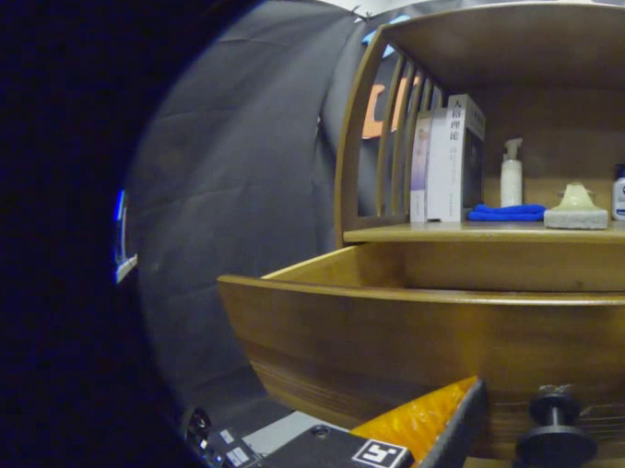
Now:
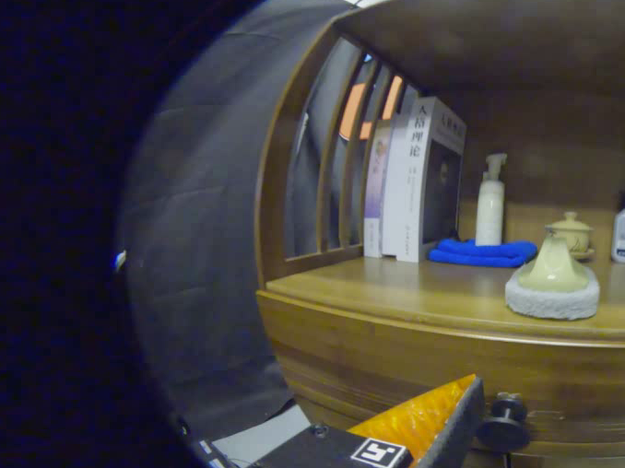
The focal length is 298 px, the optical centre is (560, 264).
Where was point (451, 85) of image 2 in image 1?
[471, 84]
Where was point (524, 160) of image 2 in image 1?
[536, 143]
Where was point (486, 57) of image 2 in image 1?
[501, 61]
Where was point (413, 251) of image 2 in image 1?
[456, 213]
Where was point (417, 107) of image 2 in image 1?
[452, 101]
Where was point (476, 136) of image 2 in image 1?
[494, 126]
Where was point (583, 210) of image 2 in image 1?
[587, 180]
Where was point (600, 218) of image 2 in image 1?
[601, 186]
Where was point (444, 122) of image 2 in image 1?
[472, 113]
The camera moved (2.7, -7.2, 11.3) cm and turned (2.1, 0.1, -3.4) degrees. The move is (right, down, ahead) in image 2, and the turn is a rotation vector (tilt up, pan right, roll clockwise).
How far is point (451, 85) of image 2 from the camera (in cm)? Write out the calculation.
Match in image 1: (471, 84)
Lens distortion: too large to triangulate
Estimated depth ≈ 44.1 cm
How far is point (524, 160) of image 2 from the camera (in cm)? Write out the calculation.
Match in image 1: (536, 143)
Lens distortion: too large to triangulate
Estimated depth ≈ 50.5 cm
